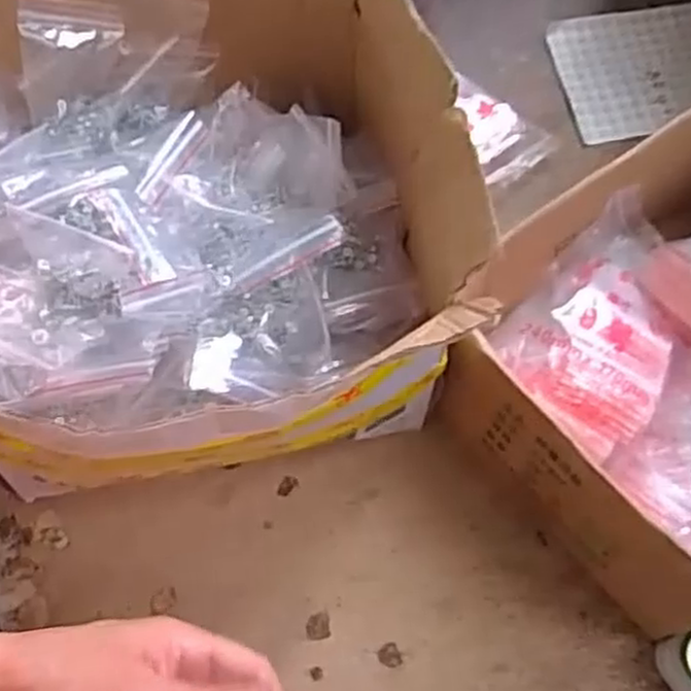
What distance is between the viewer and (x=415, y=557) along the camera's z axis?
22.46 inches

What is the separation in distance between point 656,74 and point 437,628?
0.555 metres

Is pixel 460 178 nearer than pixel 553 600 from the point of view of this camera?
Yes

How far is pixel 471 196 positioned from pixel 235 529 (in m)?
0.295

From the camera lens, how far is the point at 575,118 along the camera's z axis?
76.4 cm

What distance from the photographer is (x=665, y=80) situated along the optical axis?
0.791 metres

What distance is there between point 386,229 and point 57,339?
24.6cm

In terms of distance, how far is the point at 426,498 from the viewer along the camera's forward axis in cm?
59.2

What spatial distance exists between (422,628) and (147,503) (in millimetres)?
226

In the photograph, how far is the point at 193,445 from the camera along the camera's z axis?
15.83 inches

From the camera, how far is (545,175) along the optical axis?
0.731m

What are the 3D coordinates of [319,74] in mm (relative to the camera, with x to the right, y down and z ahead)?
(-23, -188, 593)

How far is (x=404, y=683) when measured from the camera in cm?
52.6

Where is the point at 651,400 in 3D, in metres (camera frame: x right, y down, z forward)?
(0.209, 0.044, 0.564)

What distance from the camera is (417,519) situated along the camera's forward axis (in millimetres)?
585

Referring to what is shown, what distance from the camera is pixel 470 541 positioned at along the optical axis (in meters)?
0.578

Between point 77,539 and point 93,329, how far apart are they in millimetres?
182

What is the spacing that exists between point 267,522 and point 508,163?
0.370 meters

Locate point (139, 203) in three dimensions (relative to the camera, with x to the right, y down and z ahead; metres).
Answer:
(-0.124, -0.080, 0.464)
